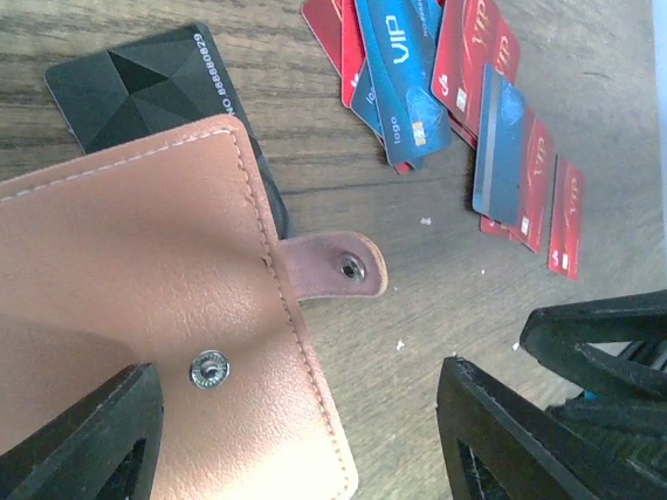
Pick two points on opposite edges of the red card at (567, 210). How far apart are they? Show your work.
True size ≈ 8.5 cm
Opposite edges: (562, 275), (571, 164)
Size in the image = √((571 - 562)² + (275 - 164)²) = 111 px
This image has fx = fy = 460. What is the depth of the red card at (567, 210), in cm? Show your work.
Distance = focal length × true size / size in the image = 460 × 8.5 / 111 = 35.2 cm
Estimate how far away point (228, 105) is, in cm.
15.0
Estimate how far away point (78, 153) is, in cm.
12.1
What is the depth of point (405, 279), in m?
0.211
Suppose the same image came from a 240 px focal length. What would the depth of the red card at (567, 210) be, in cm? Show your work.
Distance = focal length × true size / size in the image = 240 × 8.5 / 111 = 18.4 cm
